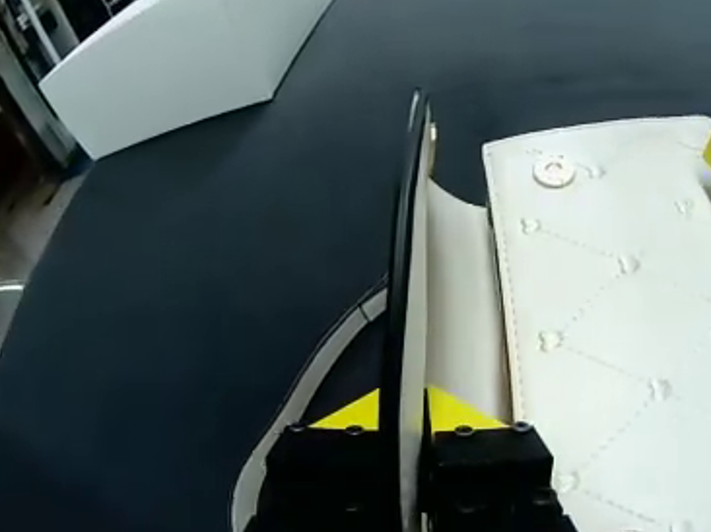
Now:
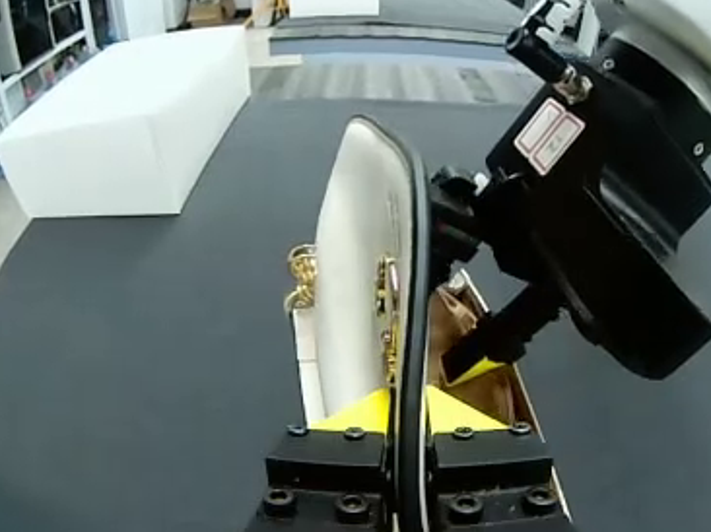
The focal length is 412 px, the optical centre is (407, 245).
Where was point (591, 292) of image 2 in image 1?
moved
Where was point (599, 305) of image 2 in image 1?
moved
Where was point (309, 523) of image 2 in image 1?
on the gripper
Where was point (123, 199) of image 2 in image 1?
[199, 97]
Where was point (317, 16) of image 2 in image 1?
out of view
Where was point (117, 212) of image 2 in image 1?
[194, 117]
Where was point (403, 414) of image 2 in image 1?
on the gripper
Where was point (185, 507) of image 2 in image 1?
hidden
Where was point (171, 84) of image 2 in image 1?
out of view
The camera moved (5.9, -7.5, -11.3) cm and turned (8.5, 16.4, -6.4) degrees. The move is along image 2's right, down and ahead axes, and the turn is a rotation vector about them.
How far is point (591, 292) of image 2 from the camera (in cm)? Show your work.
Match in image 1: it moved, so can't triangulate
Estimated depth ≈ 11.9 cm
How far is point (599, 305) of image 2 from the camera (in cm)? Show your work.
Match in image 1: it moved, so can't triangulate
Estimated depth ≈ 11.6 cm
